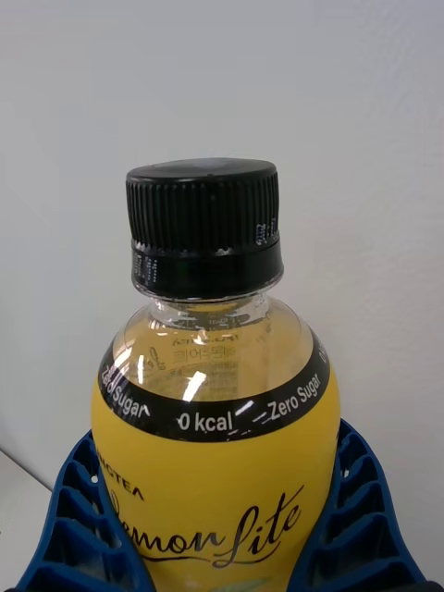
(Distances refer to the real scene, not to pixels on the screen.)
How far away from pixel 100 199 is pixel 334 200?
0.559ft

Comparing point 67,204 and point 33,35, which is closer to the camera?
point 33,35

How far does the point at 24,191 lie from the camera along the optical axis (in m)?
0.307

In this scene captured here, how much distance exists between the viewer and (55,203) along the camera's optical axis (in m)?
0.295

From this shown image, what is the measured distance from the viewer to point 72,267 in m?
0.317

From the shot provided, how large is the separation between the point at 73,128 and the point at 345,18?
187 millimetres

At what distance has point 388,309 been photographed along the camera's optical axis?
19.7 cm

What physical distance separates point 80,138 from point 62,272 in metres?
0.121

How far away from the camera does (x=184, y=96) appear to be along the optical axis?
8.21 inches

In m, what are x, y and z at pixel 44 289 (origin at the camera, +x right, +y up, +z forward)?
(-0.168, 0.009, 0.350)

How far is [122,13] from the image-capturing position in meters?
0.205

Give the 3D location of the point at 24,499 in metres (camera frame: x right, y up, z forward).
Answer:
(-0.316, -0.329, 0.585)

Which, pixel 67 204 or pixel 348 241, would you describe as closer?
pixel 348 241

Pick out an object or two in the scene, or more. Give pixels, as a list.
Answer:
- bottle [214,444]

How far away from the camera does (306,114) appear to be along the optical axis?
18.1cm

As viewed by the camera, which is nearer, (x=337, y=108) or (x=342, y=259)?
(x=337, y=108)

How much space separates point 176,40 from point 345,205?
13.0 centimetres

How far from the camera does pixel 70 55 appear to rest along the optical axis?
0.228 meters
